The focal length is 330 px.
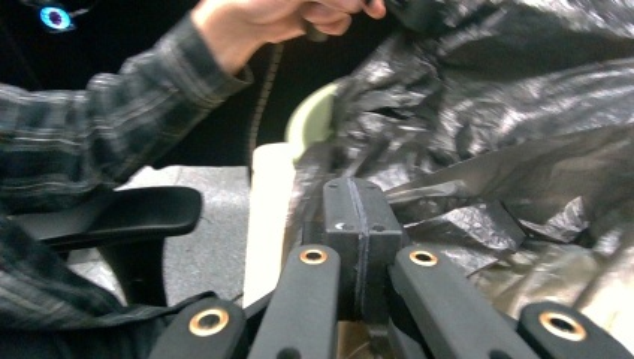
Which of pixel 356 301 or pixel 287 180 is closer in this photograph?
pixel 356 301

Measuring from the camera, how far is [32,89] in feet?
3.194

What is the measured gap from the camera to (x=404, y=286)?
69 mm

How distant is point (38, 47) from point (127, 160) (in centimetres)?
92.7

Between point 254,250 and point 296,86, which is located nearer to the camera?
point 254,250

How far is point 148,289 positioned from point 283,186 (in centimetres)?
27.2

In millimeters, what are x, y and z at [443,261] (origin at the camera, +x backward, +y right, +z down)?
(-73, 28, 18)

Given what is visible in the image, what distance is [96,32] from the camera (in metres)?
1.049

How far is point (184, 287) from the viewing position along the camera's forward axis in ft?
3.719

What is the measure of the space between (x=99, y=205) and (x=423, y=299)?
501mm

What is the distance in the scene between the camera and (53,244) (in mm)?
410

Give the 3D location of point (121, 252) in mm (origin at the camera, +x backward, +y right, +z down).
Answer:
(-450, -271, 101)

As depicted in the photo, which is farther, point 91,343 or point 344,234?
point 91,343

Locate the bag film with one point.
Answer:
(524, 112)

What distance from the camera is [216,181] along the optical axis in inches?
63.68

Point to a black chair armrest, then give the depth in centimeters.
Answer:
(118, 214), 43.1 centimeters

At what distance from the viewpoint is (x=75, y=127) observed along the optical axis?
351mm

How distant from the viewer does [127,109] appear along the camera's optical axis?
1.136 feet

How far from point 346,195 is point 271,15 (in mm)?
242
